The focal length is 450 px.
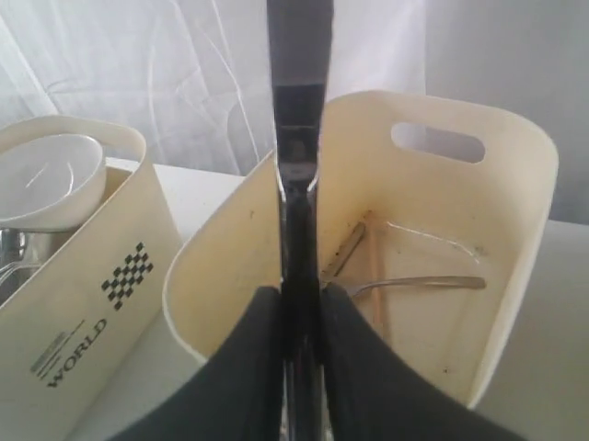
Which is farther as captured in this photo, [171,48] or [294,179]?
[171,48]

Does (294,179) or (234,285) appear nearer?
(294,179)

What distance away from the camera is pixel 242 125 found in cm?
56.4

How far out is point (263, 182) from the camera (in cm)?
33.6

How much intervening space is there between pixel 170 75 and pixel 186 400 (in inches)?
20.77

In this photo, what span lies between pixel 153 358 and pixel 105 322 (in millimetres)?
64

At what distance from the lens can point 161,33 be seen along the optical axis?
0.51m

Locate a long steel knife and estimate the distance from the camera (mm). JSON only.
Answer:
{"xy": [299, 110], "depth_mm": 110}

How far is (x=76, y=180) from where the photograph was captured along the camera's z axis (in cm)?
38.7

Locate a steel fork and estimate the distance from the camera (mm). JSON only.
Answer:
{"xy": [415, 284], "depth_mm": 391}

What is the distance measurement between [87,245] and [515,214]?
30.7 cm

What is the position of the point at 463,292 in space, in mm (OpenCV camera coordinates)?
(143, 77, 384)

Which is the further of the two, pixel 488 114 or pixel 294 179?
pixel 488 114

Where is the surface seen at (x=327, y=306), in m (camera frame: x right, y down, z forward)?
(0.008, 0.024, 0.106)

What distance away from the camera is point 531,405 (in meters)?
0.32

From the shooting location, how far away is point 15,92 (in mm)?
671

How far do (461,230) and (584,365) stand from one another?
135mm

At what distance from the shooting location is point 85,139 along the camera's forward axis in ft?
1.30

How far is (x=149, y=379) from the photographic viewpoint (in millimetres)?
374
